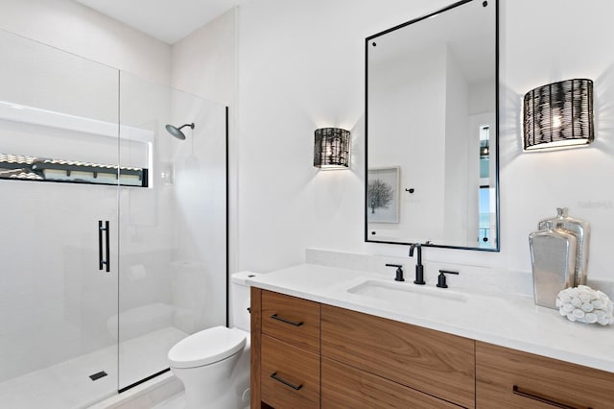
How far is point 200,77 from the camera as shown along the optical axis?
9.09 ft

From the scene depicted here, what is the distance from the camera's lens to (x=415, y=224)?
62.0 inches

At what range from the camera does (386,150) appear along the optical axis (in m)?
1.68

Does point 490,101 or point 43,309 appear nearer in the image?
point 490,101

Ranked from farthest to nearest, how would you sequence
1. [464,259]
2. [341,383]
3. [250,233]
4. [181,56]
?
[181,56], [250,233], [464,259], [341,383]

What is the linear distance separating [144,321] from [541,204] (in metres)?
2.61

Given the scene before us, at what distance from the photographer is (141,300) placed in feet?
7.63

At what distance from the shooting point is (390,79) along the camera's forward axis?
1.66 m

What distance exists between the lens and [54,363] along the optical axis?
2.06 metres

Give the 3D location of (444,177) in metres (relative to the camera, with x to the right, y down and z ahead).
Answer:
(0.67, -0.13, 1.49)

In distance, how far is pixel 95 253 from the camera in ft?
7.14

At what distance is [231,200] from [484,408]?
206 cm

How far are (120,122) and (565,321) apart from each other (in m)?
2.75

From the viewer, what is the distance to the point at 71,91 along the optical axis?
2143 mm

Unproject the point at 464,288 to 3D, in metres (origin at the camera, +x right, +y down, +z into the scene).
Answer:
(0.72, 0.38, 1.39)

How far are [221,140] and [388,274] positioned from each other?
174 cm

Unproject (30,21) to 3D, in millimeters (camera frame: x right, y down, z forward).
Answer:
(-1921, -1268, 2111)

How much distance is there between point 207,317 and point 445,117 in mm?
2296

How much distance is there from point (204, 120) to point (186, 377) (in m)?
1.88

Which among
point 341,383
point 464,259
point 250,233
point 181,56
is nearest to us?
point 341,383

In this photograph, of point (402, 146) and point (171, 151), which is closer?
point (402, 146)

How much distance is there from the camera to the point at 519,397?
845mm

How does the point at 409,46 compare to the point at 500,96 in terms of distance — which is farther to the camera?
the point at 409,46
